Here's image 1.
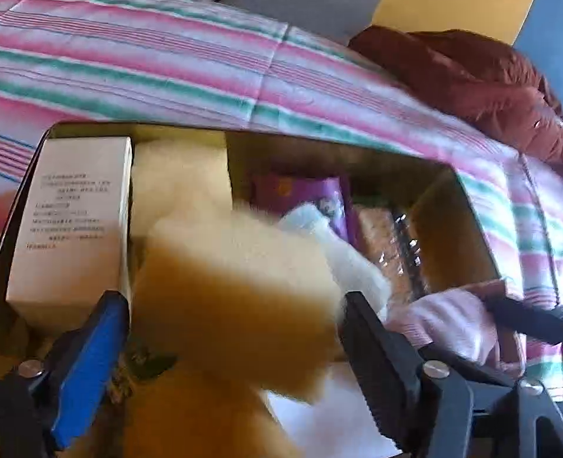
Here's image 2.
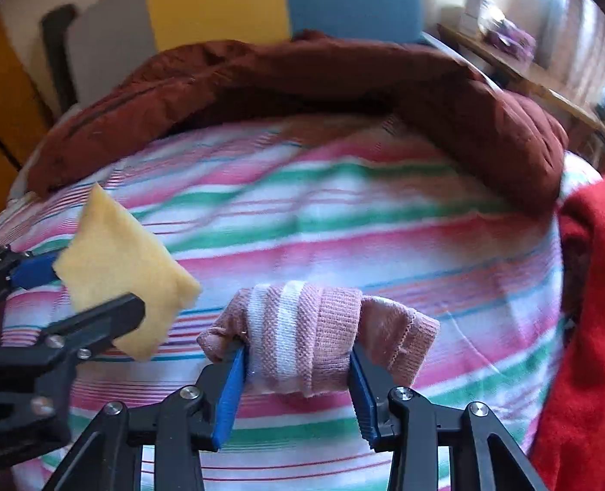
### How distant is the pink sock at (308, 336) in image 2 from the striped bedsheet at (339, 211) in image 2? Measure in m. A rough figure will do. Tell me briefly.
approx 0.12 meters

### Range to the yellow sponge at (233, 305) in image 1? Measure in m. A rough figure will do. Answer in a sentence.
I'd estimate 0.12 meters.

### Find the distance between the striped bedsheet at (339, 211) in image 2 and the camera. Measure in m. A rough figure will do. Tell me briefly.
Estimated at 0.19 meters.

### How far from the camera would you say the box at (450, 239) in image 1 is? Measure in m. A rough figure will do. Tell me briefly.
Close to 0.25 meters.

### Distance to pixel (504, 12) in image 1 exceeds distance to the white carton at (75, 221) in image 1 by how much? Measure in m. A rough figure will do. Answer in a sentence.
Pixel (504, 12) in image 1 is 0.54 meters farther back.

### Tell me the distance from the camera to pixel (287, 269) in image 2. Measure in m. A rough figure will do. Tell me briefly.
About 0.17 meters from the camera.

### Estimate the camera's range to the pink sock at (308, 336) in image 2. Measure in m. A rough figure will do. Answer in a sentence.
It's 0.10 meters away.

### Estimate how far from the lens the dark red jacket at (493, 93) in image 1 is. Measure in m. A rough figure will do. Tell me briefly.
Estimated at 0.33 meters.

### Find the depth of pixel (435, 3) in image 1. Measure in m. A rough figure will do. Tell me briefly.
About 0.72 meters.

